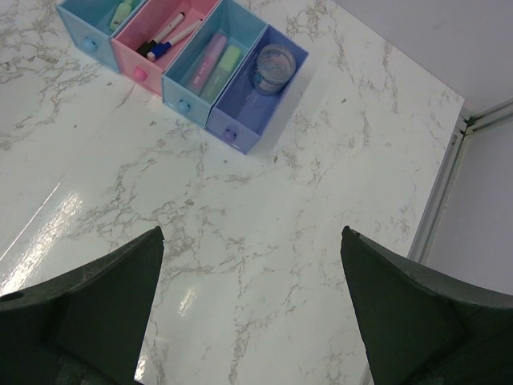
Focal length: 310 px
The Euclidean distance from the metal frame post @ column 449, row 184 to the green bar @ column 225, row 62 measures 481 millimetres.
The width of the round roll is 73 millimetres.
From where the picture was taken, the green bar @ column 225, row 62 is about 484 millimetres away.
Relative to the camera, the pink bar @ column 207, row 57 sits at a depth of 479 millimetres.
